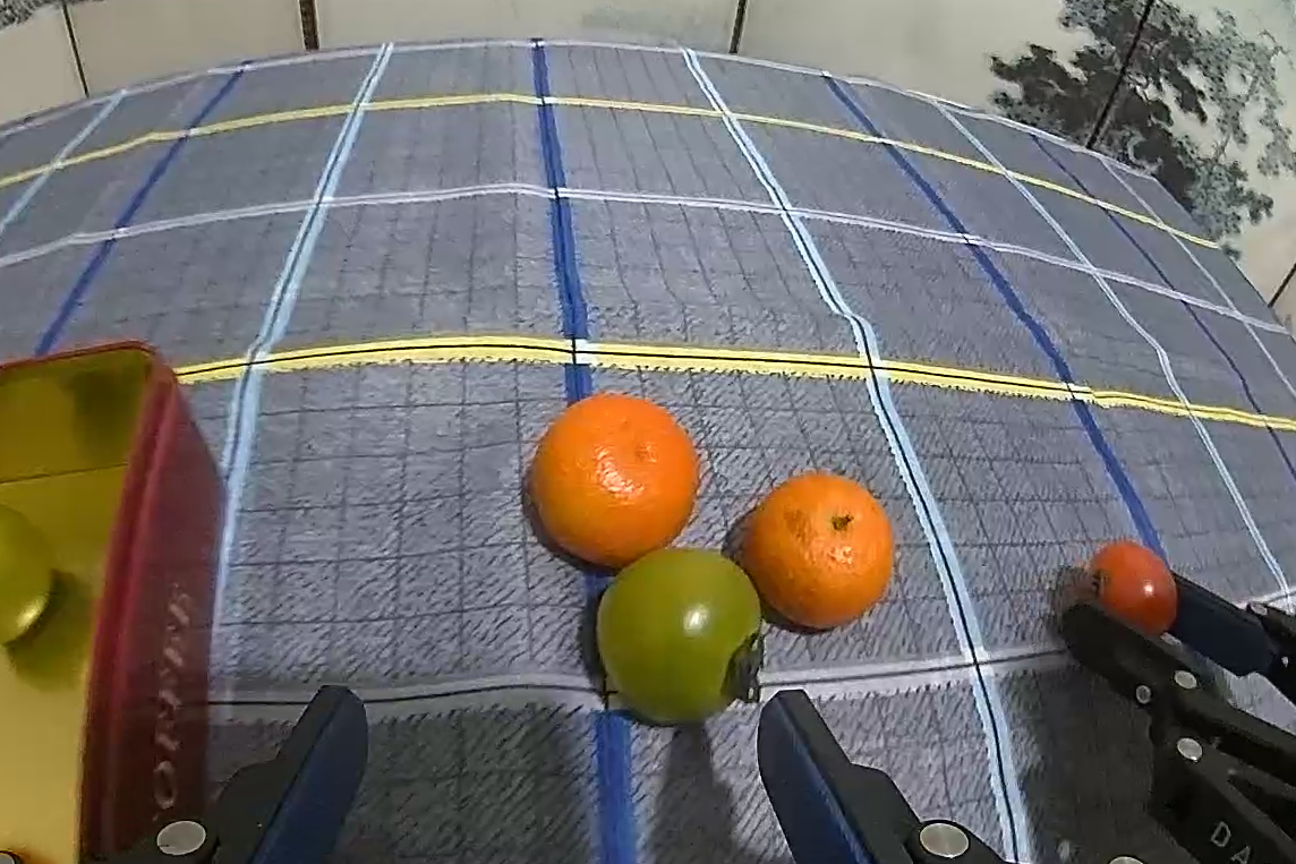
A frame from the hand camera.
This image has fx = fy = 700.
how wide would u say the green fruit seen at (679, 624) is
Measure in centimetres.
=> 3.4 centimetres
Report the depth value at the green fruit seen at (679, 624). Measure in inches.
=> 5.2 inches
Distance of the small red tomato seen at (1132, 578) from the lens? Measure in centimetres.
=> 14.8 centimetres
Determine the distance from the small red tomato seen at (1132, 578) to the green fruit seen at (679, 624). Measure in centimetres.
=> 14.1 centimetres
